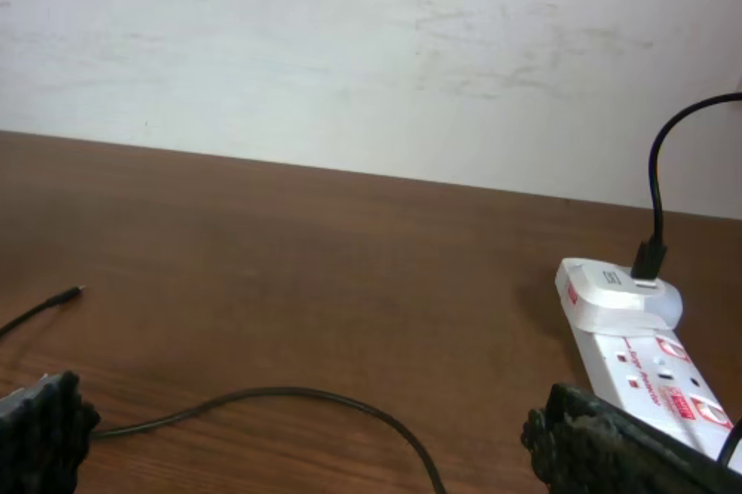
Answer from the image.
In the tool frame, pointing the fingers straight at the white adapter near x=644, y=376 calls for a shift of 20.5 centimetres to the right and 14.0 centimetres down.
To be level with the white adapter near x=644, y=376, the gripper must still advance 16.3 centimetres.
